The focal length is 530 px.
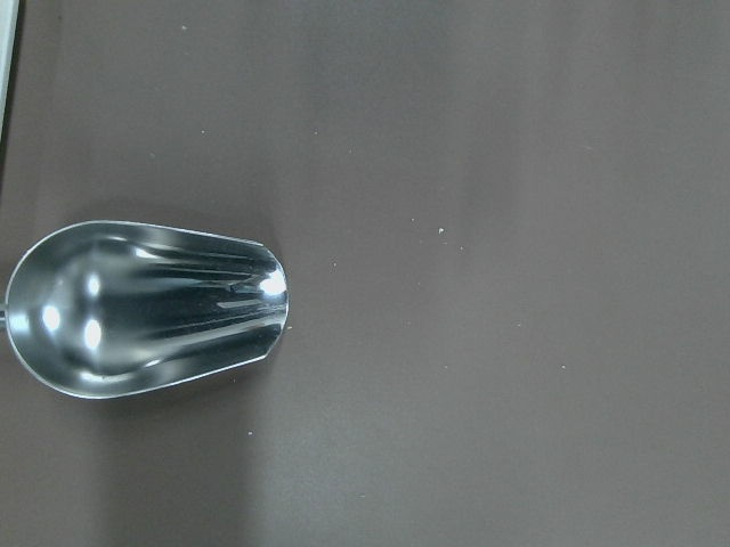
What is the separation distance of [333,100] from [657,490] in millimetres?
334

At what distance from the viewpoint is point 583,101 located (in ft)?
1.118

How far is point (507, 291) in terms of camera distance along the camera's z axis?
342 millimetres

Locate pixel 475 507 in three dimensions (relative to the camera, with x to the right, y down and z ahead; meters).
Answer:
(0.071, 0.155, 0.345)

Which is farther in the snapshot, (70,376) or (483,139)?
(483,139)

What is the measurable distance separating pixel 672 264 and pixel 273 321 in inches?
10.36

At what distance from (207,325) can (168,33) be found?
0.181m

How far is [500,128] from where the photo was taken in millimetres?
338

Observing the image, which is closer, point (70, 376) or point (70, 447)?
point (70, 376)

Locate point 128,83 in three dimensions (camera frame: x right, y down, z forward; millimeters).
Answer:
(-146, -116, 323)

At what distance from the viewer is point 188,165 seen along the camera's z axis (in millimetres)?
327

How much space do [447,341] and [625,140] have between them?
0.574 ft

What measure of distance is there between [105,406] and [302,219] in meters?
0.170

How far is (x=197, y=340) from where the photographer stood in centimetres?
31.2

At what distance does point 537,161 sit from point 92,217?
282 mm

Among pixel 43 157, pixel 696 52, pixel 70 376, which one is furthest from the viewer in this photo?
pixel 696 52

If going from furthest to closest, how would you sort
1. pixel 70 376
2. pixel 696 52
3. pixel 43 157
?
pixel 696 52 > pixel 43 157 > pixel 70 376

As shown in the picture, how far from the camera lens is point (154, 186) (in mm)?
327

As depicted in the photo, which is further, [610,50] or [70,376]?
[610,50]

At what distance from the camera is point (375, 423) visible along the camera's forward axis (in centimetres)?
34.0

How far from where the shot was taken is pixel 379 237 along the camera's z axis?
0.336 m

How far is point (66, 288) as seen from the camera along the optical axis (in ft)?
0.974

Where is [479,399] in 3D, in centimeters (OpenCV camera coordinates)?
(7.4, 8.3, 34.3)
